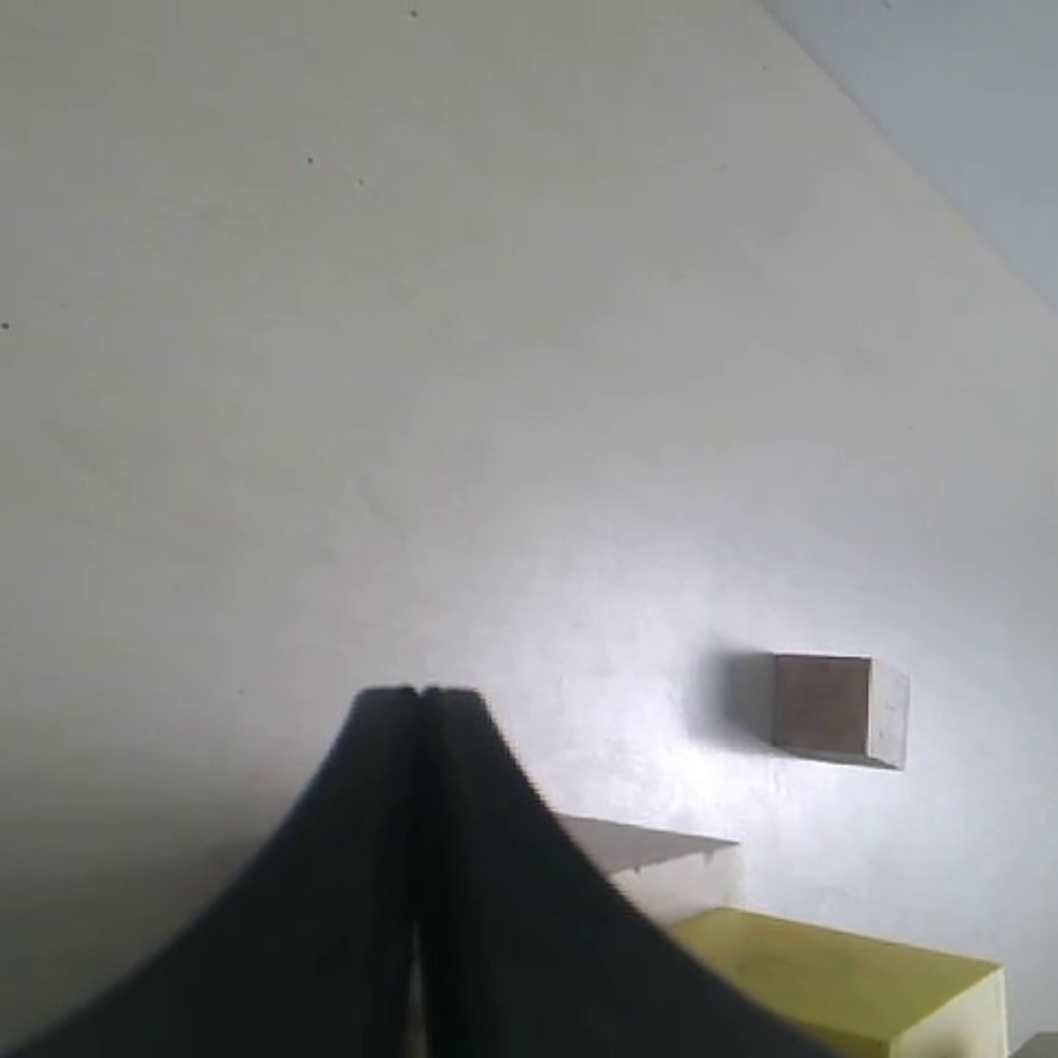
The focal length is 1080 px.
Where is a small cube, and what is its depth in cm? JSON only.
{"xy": [840, 706], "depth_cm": 44.1}
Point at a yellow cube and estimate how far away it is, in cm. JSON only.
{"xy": [869, 997], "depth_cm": 19.3}
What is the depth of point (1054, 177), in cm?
62.8
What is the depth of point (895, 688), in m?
0.458
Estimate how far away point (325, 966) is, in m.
0.067
